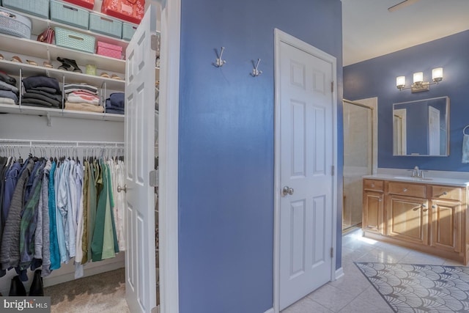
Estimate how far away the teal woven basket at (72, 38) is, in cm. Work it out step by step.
Opposite edges: (54, 35), (95, 45)
Actual size ≈ 34.7 cm
Apparent size = √((95 - 54)² + (45 - 35)²) = 42 px
Focal length ≈ 230 px
Depth = focal length × actual size / apparent size = 230 × 34.7 / 42 = 190.0 cm
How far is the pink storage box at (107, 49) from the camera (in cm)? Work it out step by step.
Opposite edges: (96, 47), (122, 53)
Actual size ≈ 23.6 cm
Apparent size = √((122 - 96)² + (53 - 47)²) = 27 px
Depth = focal length × actual size / apparent size = 230 × 23.6 / 27 = 201.0 cm
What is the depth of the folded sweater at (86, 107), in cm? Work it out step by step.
Opposite edges: (64, 105), (104, 109)
Actual size ≈ 34.7 cm
Apparent size = √((104 - 64)² + (109 - 105)²) = 40 px
Depth = focal length × actual size / apparent size = 230 × 34.7 / 40 = 199.5 cm
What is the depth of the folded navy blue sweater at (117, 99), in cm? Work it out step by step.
Opposite edges: (108, 98), (124, 98)
Actual size ≈ 15.1 cm
Apparent size = 124 - 108 = 16 px
Depth = focal length × actual size / apparent size = 230 × 15.1 / 16 = 217.1 cm
